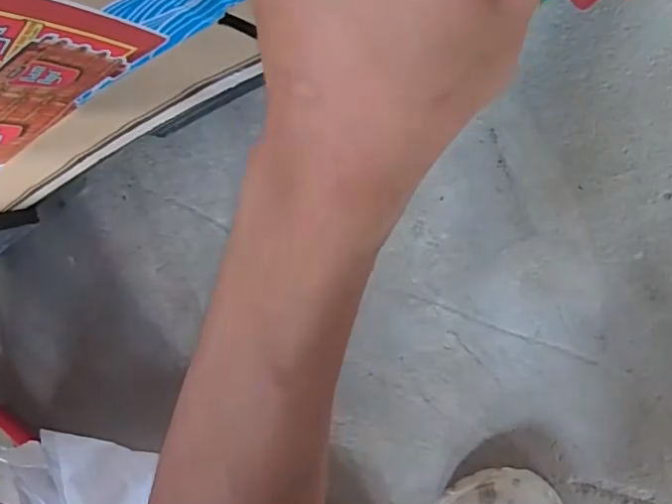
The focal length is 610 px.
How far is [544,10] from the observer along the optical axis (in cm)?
42.7

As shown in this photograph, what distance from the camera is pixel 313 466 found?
0.23 meters

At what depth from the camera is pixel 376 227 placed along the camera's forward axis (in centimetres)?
16.8

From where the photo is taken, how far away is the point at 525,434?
46.4 cm

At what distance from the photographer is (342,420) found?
505mm

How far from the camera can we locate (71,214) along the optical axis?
570 millimetres

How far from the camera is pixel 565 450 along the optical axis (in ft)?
1.49

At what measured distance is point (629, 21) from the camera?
1.314 ft

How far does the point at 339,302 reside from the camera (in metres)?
0.18
